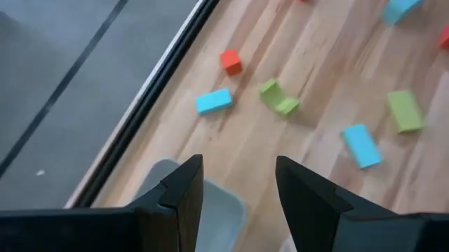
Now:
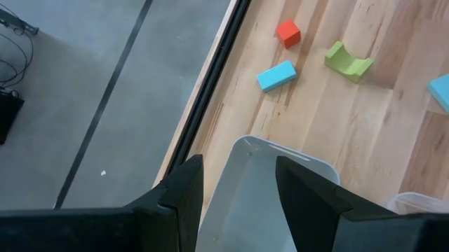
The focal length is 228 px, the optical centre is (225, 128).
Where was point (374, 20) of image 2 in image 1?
[308, 64]
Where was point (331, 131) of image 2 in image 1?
[256, 163]
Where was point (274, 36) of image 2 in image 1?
[219, 62]
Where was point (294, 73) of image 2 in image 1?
[230, 101]
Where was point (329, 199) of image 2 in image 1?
on the gripper
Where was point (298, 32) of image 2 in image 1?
[239, 63]
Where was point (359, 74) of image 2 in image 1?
[286, 112]
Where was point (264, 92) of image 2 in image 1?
[200, 115]
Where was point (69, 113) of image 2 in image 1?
[12, 101]
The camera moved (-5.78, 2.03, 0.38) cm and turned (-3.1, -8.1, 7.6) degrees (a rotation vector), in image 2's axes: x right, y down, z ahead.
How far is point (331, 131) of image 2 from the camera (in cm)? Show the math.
In image 1: (256, 163)
Lens distortion: small
Corrected for the turn = (256, 163) rotated by (3.1, 8.1, -7.6) degrees = (293, 145)
Disparity in x = 293 − 331 = -38 px
Pixels from centre = 293 − 225 = 68 px
Depth = (focal length × move right − pixels from centre × move ahead) / disparity = (228 × (-5.78) − 68 × 0.38) / (-38) = (-1317.84 − 25.84) / (-38) = -1343.68 / (-38) = 35.4 cm
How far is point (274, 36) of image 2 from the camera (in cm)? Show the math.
In image 1: (219, 62)
Lens distortion: small
Corrected for the turn = (219, 62) rotated by (3.1, 8.1, -7.6) degrees = (242, 47)
Disparity in x = 242 − 274 = -32 px
Pixels from centre = 242 − 225 = 17 px
Depth = (focal length × move right − pixels from centre × move ahead) / disparity = (228 × (-5.78) − 17 × 0.38) / (-32) = (-1317.84 − 6.46) / (-32) = -1324.3 / (-32) = 41.4 cm
